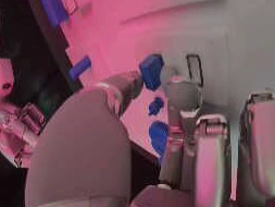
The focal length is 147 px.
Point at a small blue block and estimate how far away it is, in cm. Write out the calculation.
Pixel: (151, 71)
Edge pixels: (140, 72), (161, 72)
Apparent span = 161 - 140 = 21 px
Real span ~ 1.9 cm
Depth = focal length * real span / apparent span = 147 * 1.9 / 21 = 13.3 cm
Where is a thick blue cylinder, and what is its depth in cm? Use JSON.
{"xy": [52, 4], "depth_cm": 18.8}
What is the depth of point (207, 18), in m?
0.092
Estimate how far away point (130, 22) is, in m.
0.138
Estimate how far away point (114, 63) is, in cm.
19.3
